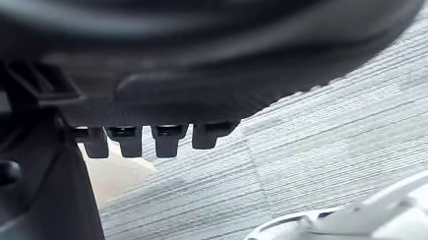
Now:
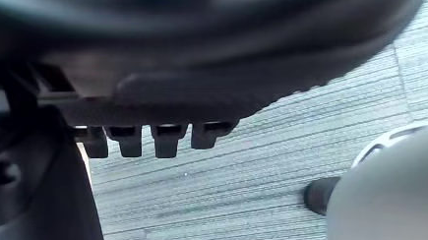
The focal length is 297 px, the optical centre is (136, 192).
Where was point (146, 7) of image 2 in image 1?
on the gripper
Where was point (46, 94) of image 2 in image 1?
on the gripper
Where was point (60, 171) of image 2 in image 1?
on the gripper
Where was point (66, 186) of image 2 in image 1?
on the gripper
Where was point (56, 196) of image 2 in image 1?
on the gripper
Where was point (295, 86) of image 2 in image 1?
on the gripper
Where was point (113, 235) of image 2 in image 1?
out of view
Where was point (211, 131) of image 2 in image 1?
on the gripper
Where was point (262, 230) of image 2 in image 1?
out of view
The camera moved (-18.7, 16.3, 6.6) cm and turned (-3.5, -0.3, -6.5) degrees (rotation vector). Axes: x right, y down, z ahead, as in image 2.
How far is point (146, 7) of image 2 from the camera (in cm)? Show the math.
In image 1: it moves with the camera, so can't triangulate
Estimated depth: about 4.5 cm
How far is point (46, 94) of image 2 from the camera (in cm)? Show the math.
In image 1: it moves with the camera, so can't triangulate
Estimated depth: about 6.0 cm
